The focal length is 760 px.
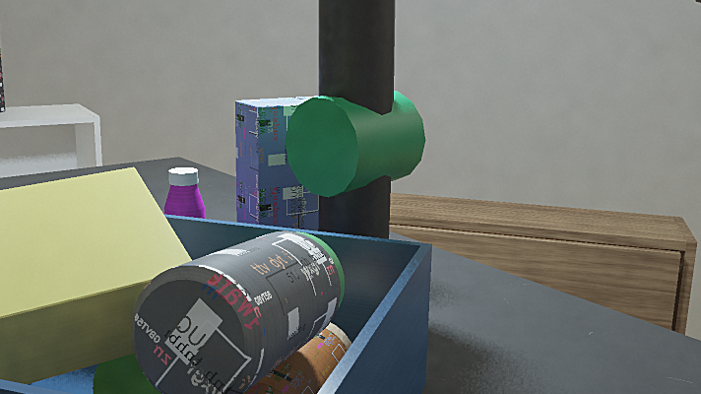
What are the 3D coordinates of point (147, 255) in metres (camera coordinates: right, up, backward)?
(-0.125, -0.036, -0.466)

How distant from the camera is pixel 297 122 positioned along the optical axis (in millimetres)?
706

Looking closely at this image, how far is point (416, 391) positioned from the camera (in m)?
0.593

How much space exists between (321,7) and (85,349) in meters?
0.377

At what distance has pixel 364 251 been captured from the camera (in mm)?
609

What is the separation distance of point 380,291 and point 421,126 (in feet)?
0.630

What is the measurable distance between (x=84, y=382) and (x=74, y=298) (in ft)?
0.693

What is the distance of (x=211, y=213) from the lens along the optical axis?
1115 mm

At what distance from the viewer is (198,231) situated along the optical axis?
0.649 metres

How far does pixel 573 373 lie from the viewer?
654 millimetres

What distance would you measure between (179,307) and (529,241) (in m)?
1.061

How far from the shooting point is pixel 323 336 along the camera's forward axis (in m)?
0.547

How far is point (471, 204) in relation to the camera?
151.4cm

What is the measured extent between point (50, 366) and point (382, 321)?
0.196 meters

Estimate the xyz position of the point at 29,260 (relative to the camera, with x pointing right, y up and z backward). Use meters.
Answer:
(-0.190, -0.038, -0.448)

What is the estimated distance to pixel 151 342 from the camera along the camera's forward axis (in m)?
0.385

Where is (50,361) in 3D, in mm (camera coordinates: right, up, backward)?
(-175, -96, -442)
